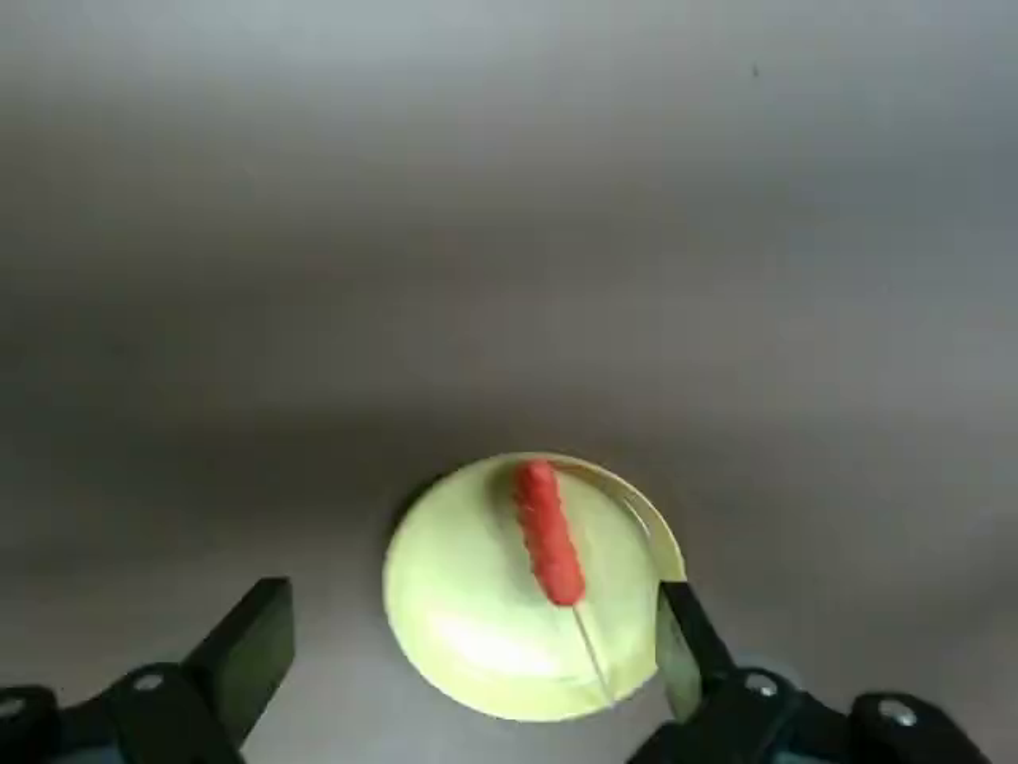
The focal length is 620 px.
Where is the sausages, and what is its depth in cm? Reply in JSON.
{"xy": [549, 534], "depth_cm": 35.9}
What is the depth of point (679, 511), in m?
0.38
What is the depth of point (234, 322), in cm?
36.6
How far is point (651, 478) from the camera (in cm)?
38.0
